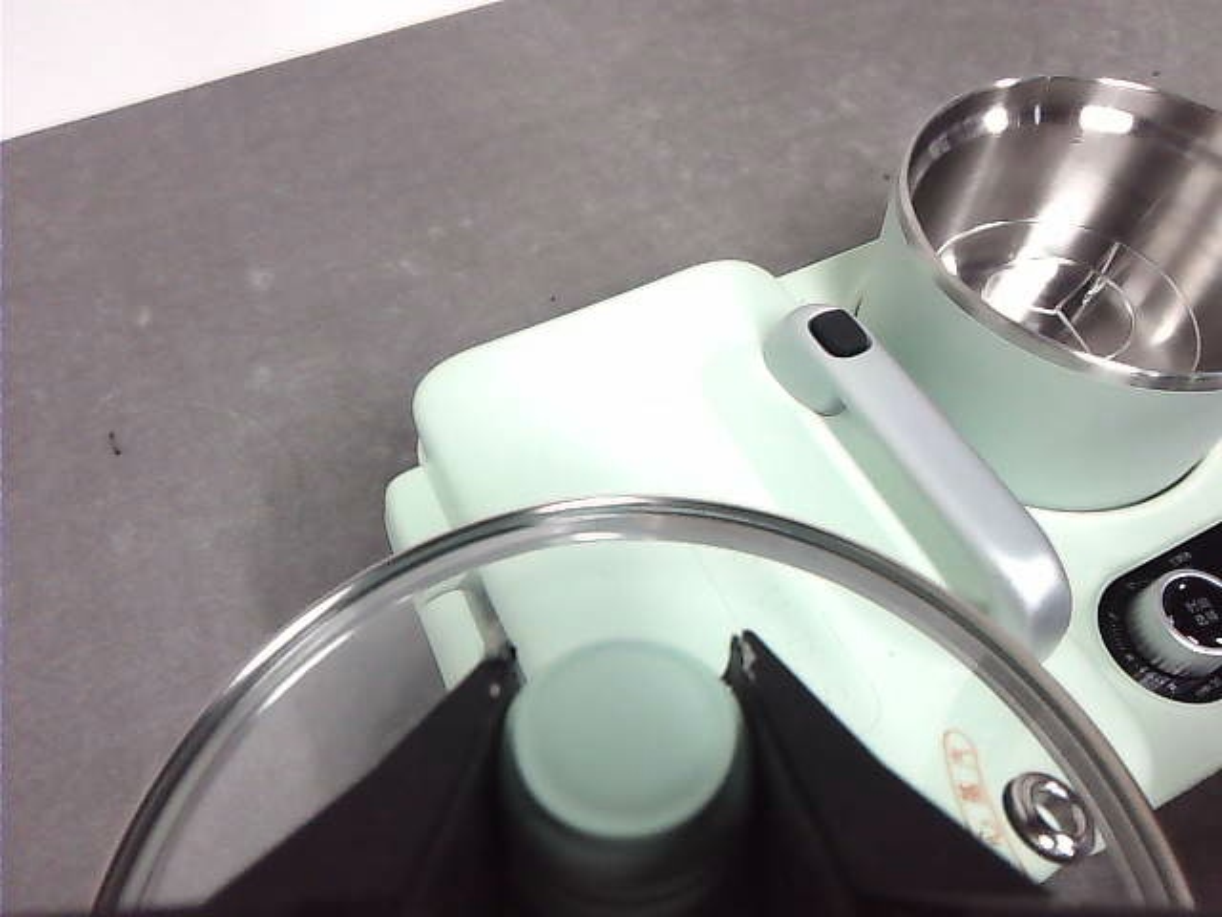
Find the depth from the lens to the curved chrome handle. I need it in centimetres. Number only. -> 25.6
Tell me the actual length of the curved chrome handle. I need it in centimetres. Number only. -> 13.7
